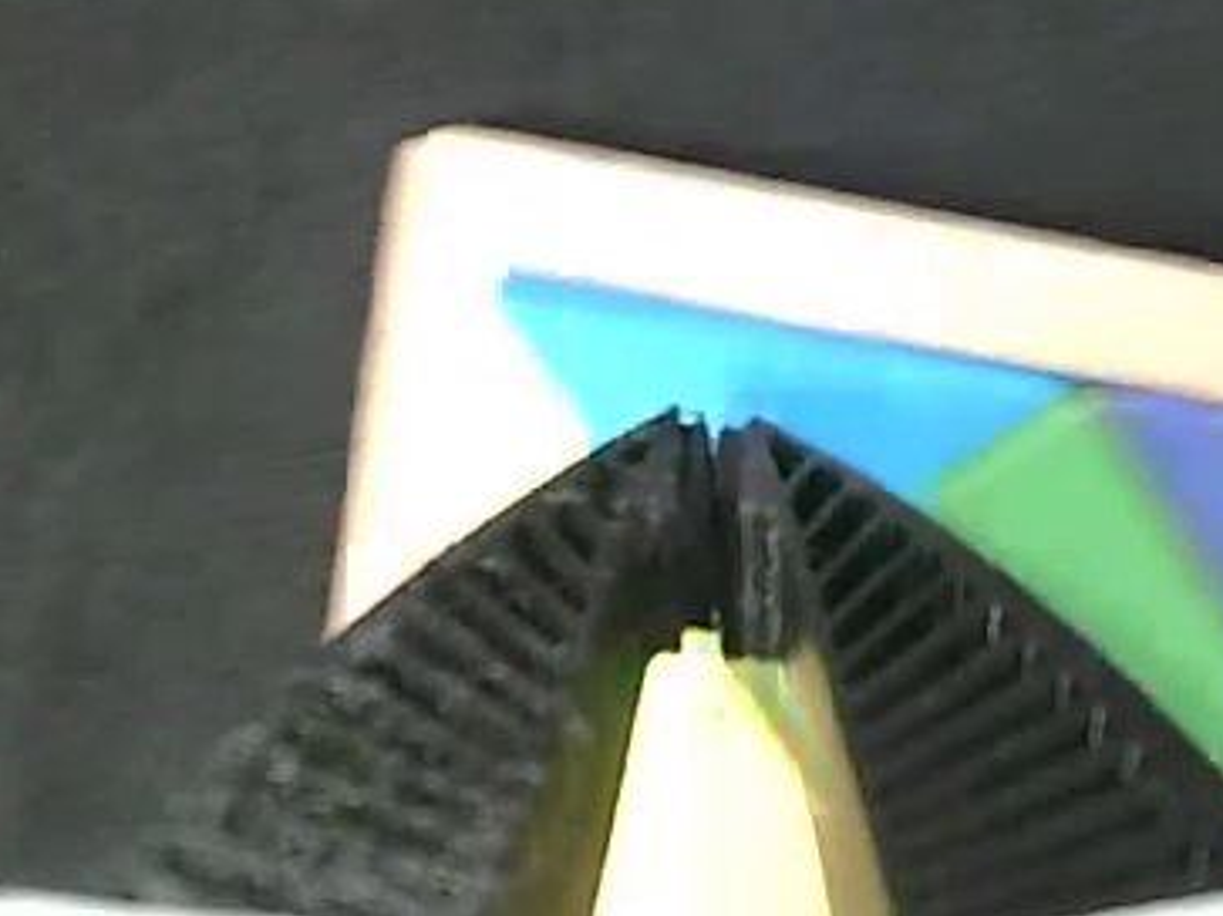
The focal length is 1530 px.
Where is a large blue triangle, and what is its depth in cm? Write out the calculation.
Pixel: (904, 412)
Edge pixels: (536, 353), (993, 440)
Size in the image = √((993 - 536)² + (440 - 353)²) = 465 px
True size ≈ 4.3 cm
Depth = focal length · true size / size in the image = 1530 · 4.3 / 465 = 14.1 cm
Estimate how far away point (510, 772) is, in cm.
9.0
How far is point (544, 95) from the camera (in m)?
0.145
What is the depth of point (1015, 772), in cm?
9.3
